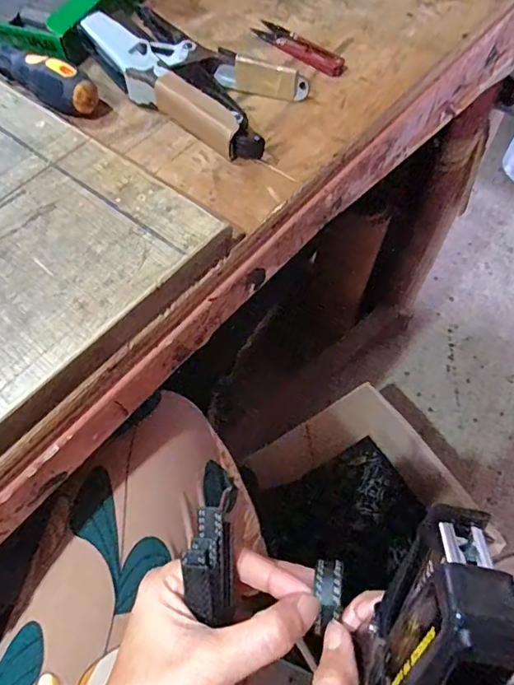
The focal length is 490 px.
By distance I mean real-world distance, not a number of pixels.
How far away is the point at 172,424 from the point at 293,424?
0.449 m

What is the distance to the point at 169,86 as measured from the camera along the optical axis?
0.364 meters

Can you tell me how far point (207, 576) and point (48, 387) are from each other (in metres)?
0.125

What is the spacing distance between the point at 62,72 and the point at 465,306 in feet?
3.634

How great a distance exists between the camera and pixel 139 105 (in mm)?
391

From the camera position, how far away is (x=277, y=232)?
0.350 metres

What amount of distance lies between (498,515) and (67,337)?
3.363 feet

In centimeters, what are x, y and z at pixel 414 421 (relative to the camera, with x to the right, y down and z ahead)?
(34.3, 17.1, 107.5)

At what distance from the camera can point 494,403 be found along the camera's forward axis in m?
1.111

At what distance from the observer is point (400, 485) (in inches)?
37.52

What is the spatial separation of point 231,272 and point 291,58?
22.3 centimetres

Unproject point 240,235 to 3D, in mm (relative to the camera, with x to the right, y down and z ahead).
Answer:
(-11, -70, 323)

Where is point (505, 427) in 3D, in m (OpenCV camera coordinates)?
(0.545, 0.187, 1.083)

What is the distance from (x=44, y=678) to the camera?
0.316 metres

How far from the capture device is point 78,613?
0.335 meters

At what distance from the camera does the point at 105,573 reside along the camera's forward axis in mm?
345

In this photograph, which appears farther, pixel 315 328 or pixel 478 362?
pixel 478 362

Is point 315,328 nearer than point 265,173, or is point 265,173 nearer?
point 265,173

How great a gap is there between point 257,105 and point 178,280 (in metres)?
0.185

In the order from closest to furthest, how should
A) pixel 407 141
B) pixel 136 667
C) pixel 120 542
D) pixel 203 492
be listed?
pixel 136 667 → pixel 120 542 → pixel 203 492 → pixel 407 141

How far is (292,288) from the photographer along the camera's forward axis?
796 millimetres

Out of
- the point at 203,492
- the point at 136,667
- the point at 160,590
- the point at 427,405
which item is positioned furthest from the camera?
the point at 427,405

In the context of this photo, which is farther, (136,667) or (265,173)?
(265,173)
